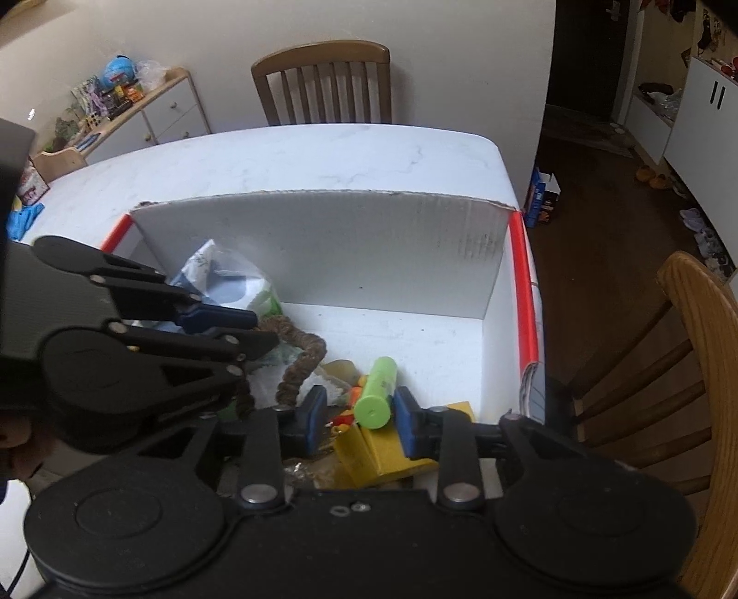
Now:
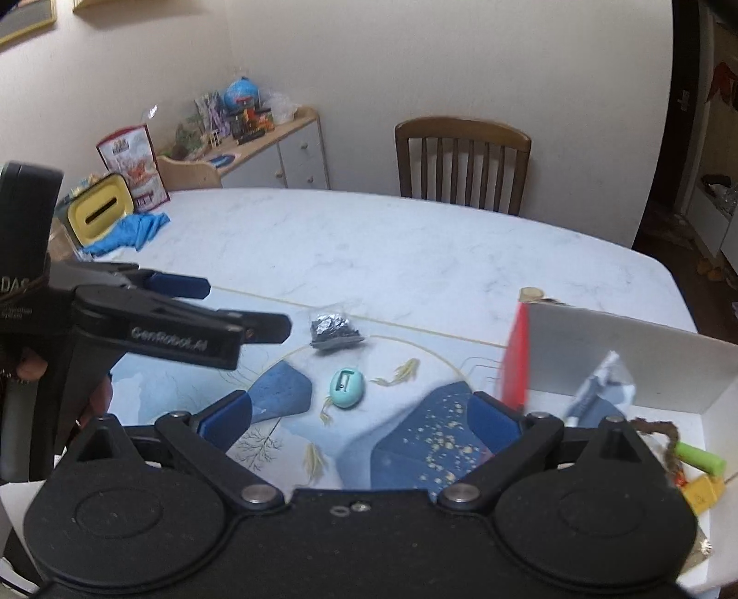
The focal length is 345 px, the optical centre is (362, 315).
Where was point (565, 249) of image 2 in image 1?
[339, 143]
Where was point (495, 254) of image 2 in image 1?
[251, 166]
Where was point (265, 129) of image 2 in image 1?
[134, 99]
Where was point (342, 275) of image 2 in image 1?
hidden
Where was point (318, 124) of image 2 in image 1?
[190, 81]
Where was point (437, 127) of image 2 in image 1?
[292, 58]
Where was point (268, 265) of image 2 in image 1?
[82, 228]
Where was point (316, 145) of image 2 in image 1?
[190, 101]
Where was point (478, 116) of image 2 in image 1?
[336, 38]
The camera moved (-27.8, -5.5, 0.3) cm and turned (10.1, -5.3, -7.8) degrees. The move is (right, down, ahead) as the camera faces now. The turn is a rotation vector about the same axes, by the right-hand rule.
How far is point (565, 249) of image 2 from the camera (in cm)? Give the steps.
Same point in image 1: (339, 143)
Lens distortion: too large to triangulate
Depth ≈ 46.2 cm
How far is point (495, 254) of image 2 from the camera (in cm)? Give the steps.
Same point in image 1: (251, 166)
Lens distortion: too large to triangulate
Depth ≈ 46.6 cm
